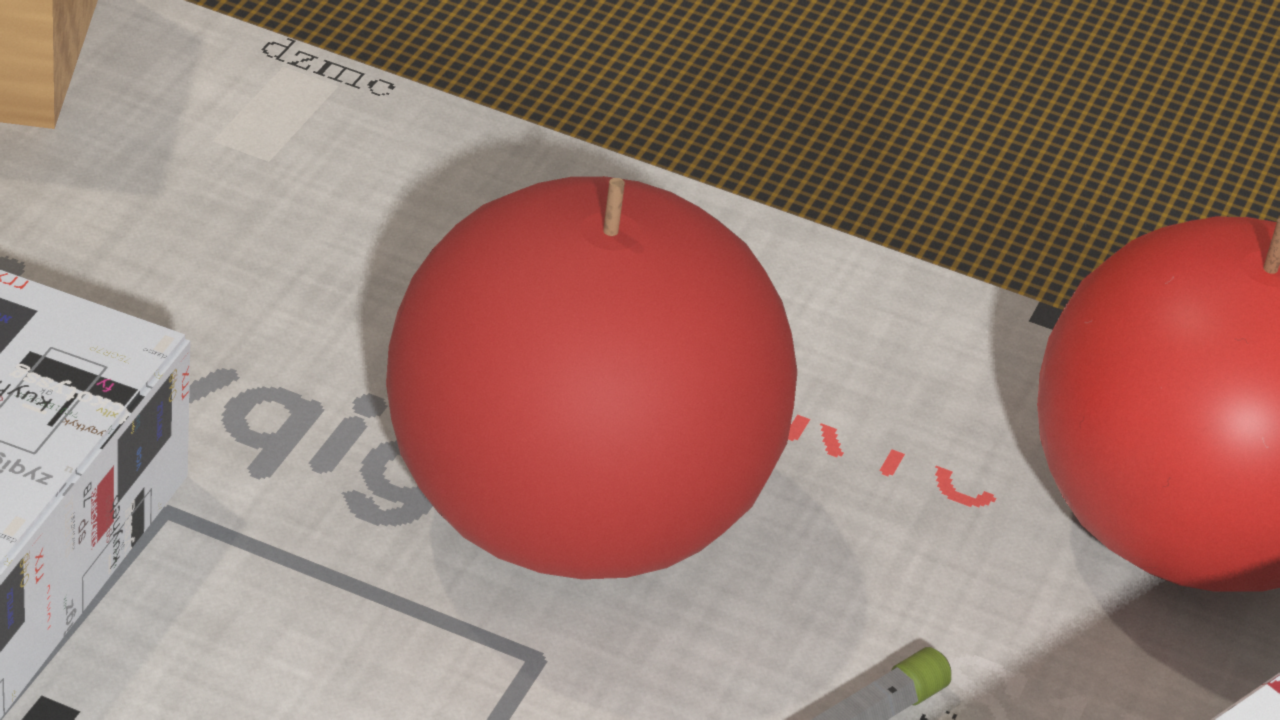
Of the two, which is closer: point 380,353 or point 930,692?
point 930,692

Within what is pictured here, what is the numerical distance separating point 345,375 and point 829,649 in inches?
4.20

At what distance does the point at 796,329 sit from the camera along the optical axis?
61.8cm

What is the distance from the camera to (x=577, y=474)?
0.520m

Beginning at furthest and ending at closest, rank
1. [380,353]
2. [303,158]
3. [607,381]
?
[303,158]
[380,353]
[607,381]

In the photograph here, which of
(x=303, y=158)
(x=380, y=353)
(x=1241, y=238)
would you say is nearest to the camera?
(x=1241, y=238)

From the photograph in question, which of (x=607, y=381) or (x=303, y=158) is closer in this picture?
(x=607, y=381)

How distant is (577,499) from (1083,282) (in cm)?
10.5

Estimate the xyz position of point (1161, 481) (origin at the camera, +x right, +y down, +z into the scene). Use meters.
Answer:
(0.088, 0.020, 0.540)

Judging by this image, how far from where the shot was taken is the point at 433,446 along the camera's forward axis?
20.90 inches

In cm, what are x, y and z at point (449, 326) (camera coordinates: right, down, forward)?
(-3.1, -0.5, 52.7)

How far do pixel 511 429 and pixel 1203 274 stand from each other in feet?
0.400

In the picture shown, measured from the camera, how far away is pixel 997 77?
187.1 cm

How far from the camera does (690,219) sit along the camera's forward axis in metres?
0.539

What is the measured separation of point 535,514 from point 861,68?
4.458 ft

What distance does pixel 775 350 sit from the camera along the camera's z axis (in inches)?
21.10

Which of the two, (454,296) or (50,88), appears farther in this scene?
(50,88)

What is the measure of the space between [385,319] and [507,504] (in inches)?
3.54

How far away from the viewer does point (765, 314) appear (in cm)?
53.6

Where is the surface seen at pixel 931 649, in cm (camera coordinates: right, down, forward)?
(4.9, 4.9, 54.6)

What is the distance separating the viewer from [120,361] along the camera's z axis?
0.541 metres

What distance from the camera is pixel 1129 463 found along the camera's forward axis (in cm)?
54.3

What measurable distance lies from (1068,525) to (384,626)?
0.128 metres
